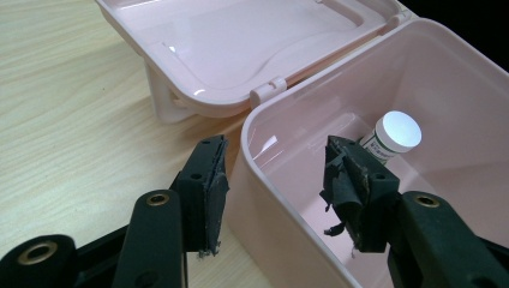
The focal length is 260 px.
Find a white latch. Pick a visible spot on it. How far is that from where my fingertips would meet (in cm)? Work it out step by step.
Where the fingertips would meet: at (276, 161), depth ~ 11.4 cm
White latch: at (273, 88), depth ~ 13.3 cm
Ahead = object depth - fingertip depth = 13.3 - 11.4 = 1.9 cm
Right of the fingertips ~ 0.0 cm
Down from the fingertips ~ -3.6 cm
Distance = sqrt(ahead**2 + right**2 + down**2) = sqrt(1.9**2 + 0.0**2 + (-3.6)**2) = 4.1 cm
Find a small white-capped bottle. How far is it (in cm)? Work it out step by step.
Location: (395, 136)
Opposite edges: (377, 122), (406, 151)
Span in the image = sqrt((406 - 377)**2 + (151 - 122)**2) = 41 px
True span ~ 3.8 cm
Depth = focal length * true span / span in the image = 260 * 3.8 / 41 = 24.1 cm
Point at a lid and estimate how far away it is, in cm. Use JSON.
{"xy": [217, 45], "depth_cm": 19.6}
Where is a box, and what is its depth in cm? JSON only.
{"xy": [415, 72], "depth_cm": 24.3}
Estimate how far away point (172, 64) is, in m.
0.15
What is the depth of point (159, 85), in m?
0.19
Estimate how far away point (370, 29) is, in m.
0.22
